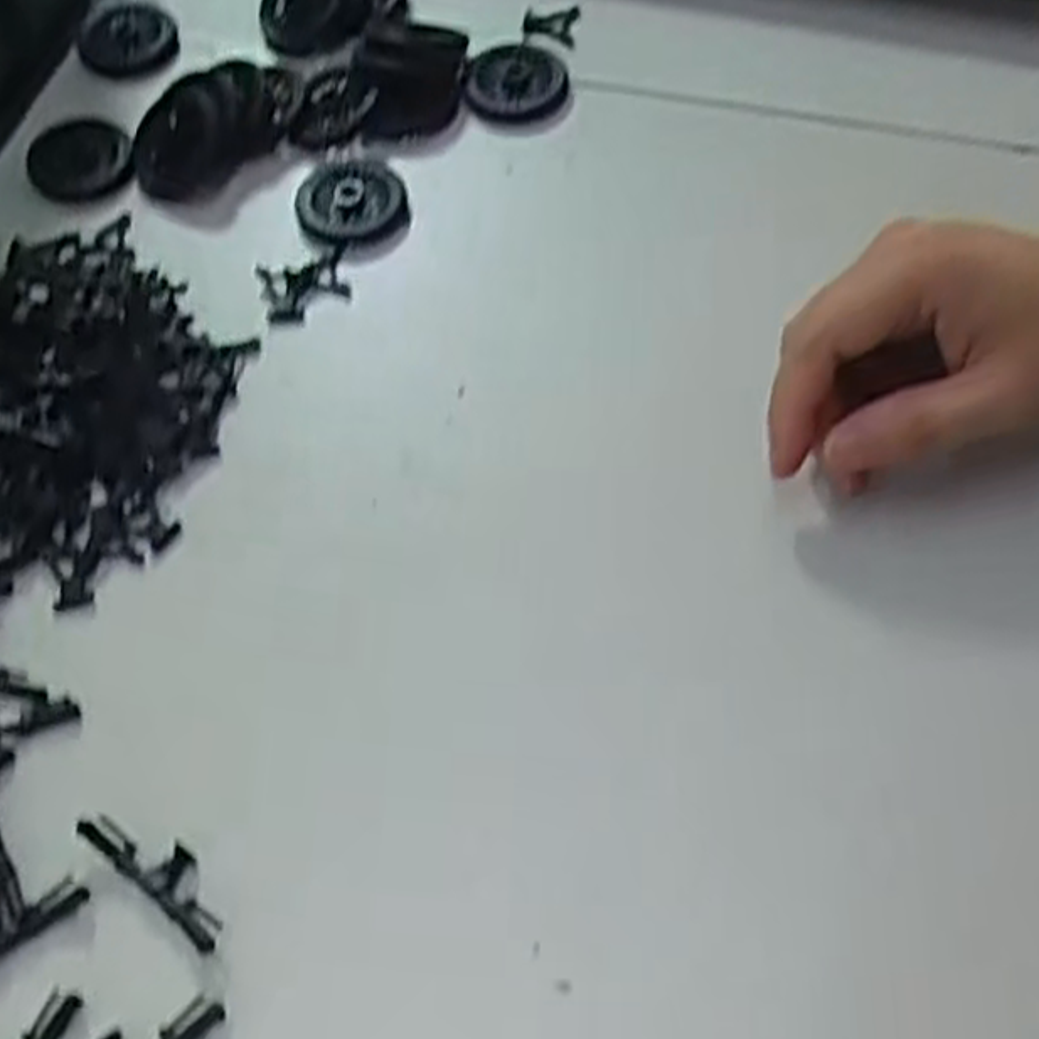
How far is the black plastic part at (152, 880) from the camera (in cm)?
33.3
